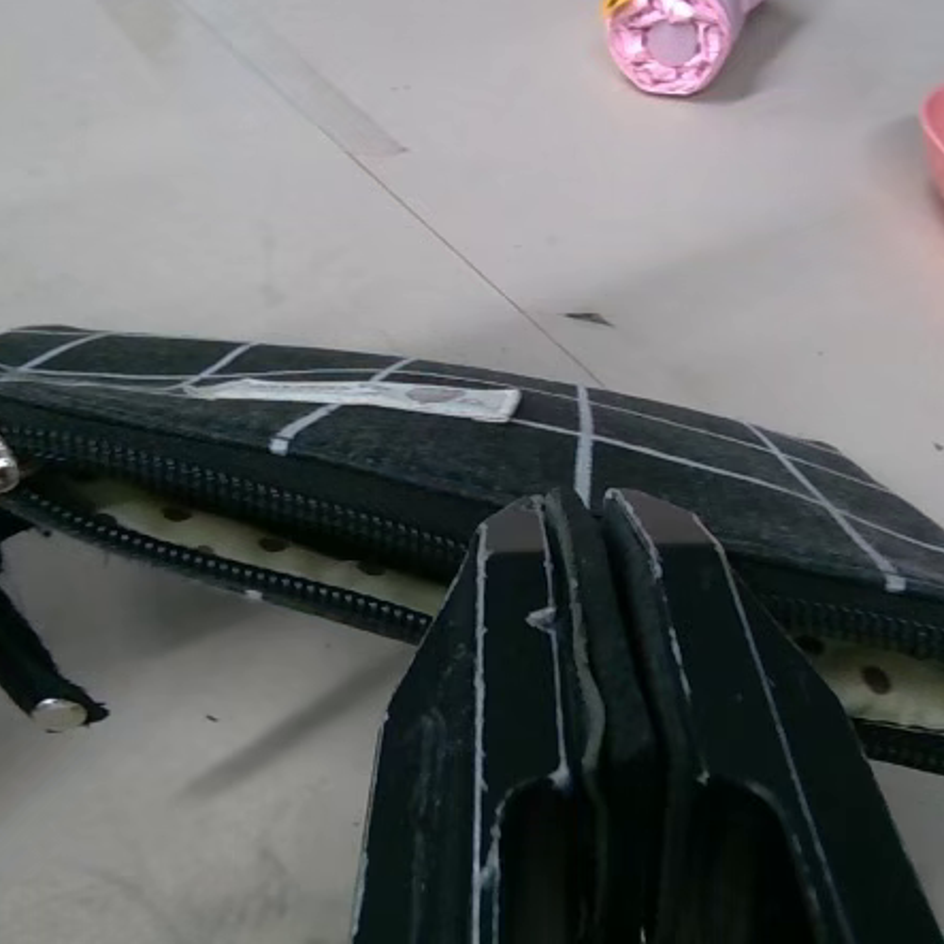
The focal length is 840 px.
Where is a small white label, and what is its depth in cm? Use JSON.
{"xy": [450, 401], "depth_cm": 14.0}
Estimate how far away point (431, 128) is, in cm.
34.2
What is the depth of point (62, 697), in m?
0.116
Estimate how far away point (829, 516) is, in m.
0.128
